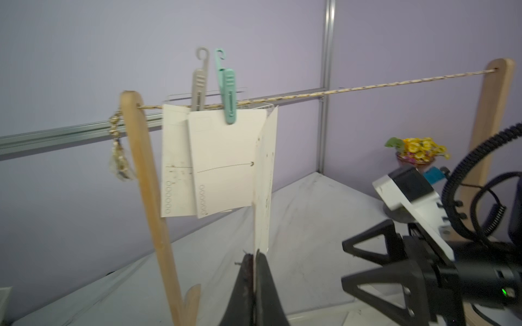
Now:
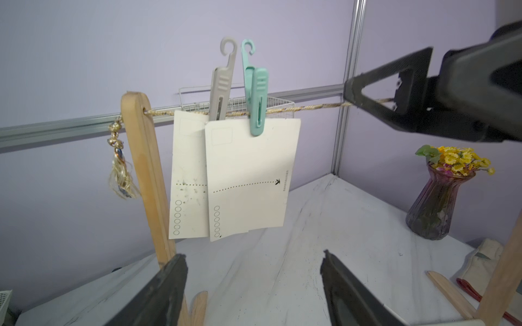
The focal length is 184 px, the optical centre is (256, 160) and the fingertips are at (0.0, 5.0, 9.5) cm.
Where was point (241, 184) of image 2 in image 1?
[221, 166]
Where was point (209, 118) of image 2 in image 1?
[191, 110]
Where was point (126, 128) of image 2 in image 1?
[124, 121]
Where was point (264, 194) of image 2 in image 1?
[241, 175]
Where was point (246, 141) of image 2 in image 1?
[222, 128]
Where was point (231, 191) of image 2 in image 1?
[213, 172]
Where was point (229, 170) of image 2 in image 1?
[210, 153]
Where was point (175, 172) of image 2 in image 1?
[165, 156]
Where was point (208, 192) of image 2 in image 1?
[193, 173]
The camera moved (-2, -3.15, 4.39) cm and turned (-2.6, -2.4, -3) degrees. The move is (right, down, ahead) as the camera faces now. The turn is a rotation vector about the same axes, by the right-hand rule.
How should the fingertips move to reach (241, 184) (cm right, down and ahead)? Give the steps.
Same point in image 1: (221, 166)
Lens distortion: small
With the camera's turn undone = (221, 166) rotated by (2.6, 2.4, 3) degrees = (229, 156)
Disparity in y = 156 − 184 = -28 px
Pixels from centre = 156 − 160 = -4 px
Depth = (focal length × move down − pixels from centre × move ahead) ÷ disparity = (184 × (-3.15) − (-4) × 4.39) ÷ (-28) = (-579.6 − (-17.56)) ÷ (-28) = -562.04 ÷ (-28) = 20.1 cm
Right of the camera = (x − centre x) × depth ÷ focal length = (241 − 256) × 20.1 ÷ 184 = -1.6 cm
Down from the camera = (y − centre y) × depth ÷ focal length = (184 − 160) × 20.1 ÷ 184 = 2.6 cm
From the fingertips = (right, down, depth) − fingertips = (-1.6, 2.6, 20.1) − (0.0, 5.0, 9.5) = (-1.6, -2.4, 10.6) cm
Between the fingers? no
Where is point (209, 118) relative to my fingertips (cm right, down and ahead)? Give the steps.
Same point in image 1: (191, 110)
Lens distortion: small
With the camera's turn undone = (191, 110) rotated by (2.6, 2.4, 3) degrees = (202, 99)
Disparity in y = 99 − 118 = -19 px
Pixels from centre = 99 − 160 = -61 px
Depth = (focal length × move down − pixels from centre × move ahead) ÷ disparity = (184 × (-3.15) − (-61) × 4.39) ÷ (-19) = (-579.6 − (-267.79)) ÷ (-19) = -311.81 ÷ (-19) = 16.4 cm
Right of the camera ≈ -4.2 cm
Down from the camera ≈ -3.5 cm
From the fingertips = (right, down, depth) − fingertips = (-4.2, -3.5, 16.4) − (0.0, 5.0, 9.5) = (-4.2, -8.5, 6.9) cm
Between the fingers? no
